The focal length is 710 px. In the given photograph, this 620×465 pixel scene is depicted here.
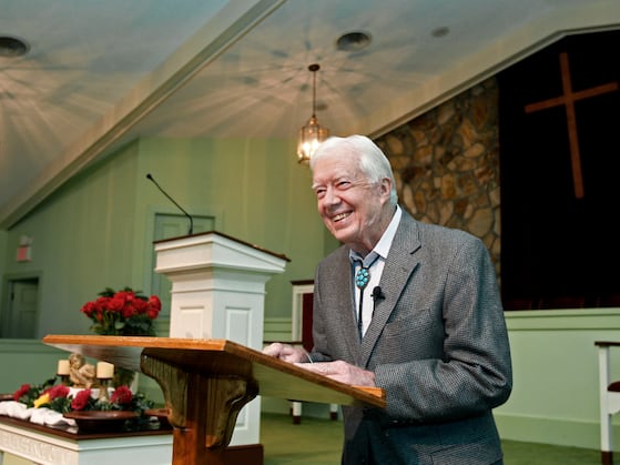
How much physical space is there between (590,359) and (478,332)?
4098 mm

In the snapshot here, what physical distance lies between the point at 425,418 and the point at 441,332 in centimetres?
17

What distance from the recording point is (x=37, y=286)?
10.4m

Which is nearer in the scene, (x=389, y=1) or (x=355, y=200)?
(x=355, y=200)

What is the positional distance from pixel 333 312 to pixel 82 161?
7.53 meters

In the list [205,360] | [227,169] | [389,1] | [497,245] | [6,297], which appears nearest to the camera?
[205,360]

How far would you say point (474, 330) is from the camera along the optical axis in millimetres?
1199

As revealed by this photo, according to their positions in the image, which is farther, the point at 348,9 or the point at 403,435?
the point at 348,9

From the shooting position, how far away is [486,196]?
722 cm

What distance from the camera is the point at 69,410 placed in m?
2.72

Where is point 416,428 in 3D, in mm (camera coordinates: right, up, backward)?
(186, -343, -1244)

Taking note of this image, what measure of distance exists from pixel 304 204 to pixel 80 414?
6187mm

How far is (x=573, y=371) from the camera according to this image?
495 centimetres

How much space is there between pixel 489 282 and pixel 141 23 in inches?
199

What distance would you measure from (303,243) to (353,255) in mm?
7044

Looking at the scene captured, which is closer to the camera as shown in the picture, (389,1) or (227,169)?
(389,1)

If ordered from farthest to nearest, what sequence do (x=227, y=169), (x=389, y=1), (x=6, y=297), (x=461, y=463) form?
(x=6, y=297), (x=227, y=169), (x=389, y=1), (x=461, y=463)

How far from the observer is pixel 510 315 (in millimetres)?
5324

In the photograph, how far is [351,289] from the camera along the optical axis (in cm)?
140

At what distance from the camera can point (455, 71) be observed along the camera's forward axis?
7.25 meters

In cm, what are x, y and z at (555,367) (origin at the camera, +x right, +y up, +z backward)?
(174, -96, -505)

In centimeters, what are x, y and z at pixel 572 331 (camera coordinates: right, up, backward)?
(185, -70, -502)

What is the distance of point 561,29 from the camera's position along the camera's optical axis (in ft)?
21.0
